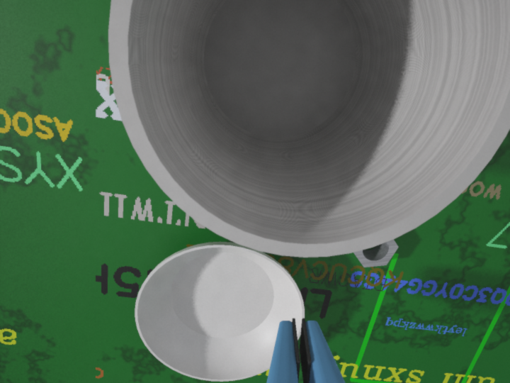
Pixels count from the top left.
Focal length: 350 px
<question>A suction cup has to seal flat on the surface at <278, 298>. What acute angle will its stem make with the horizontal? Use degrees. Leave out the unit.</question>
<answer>54</answer>
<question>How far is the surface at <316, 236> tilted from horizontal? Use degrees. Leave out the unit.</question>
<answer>88</answer>
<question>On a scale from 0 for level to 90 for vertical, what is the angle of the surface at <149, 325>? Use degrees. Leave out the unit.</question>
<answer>59</answer>
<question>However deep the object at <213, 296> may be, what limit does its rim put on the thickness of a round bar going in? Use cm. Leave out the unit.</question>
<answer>7.8</answer>
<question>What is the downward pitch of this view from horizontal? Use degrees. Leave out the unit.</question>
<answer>69</answer>
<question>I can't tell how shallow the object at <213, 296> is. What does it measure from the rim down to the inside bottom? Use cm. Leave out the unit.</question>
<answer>1.6</answer>
